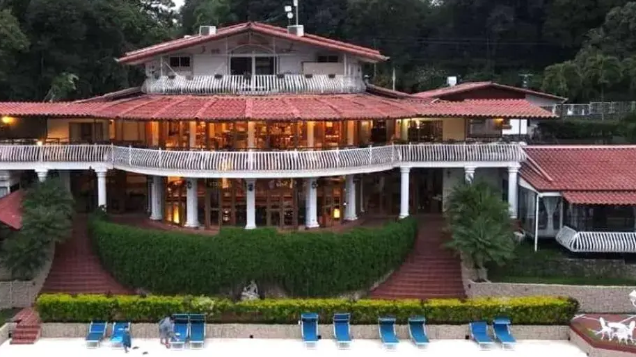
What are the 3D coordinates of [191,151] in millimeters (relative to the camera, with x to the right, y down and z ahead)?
(-4856, -1023, 27920)

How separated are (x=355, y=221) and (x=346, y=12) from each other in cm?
3803

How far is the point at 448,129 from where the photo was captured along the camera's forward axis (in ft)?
111

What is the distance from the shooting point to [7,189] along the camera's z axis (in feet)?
106

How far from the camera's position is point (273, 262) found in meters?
25.9

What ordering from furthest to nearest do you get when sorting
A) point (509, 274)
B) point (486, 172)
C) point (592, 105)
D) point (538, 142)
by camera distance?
point (592, 105) > point (538, 142) > point (486, 172) > point (509, 274)

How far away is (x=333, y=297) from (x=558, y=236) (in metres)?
9.76

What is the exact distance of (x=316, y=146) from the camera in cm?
3114

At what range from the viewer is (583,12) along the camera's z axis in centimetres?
6136

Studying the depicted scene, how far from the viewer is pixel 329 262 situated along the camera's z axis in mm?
26373

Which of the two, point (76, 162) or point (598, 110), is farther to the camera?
point (598, 110)

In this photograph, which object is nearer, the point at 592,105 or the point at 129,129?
the point at 129,129

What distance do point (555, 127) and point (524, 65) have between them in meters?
18.2

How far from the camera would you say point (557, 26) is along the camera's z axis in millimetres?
61979

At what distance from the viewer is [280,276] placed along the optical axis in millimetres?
26016

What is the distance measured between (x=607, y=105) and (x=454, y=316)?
100 ft

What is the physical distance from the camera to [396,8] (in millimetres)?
63455

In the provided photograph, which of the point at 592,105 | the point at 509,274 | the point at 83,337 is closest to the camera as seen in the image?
the point at 83,337

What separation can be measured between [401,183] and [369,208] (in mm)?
3080

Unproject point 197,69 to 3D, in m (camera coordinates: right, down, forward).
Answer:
(-5.58, -5.09, 33.86)

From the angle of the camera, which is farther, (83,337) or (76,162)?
(76,162)

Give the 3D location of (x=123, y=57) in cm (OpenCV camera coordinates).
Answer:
(-933, -579, 3475)

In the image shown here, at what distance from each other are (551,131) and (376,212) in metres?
19.5
